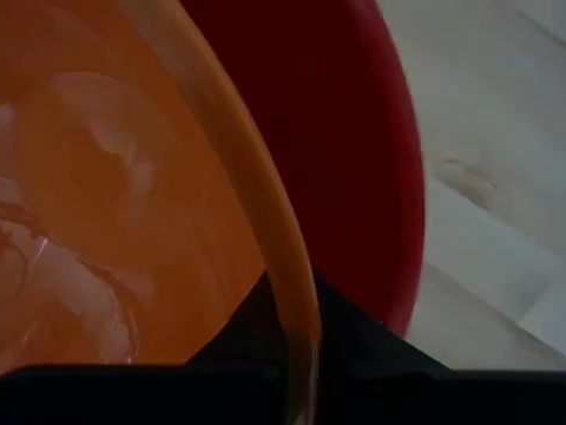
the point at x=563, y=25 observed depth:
8 inches
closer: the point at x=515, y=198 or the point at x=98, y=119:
the point at x=98, y=119
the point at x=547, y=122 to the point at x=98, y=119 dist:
9 inches
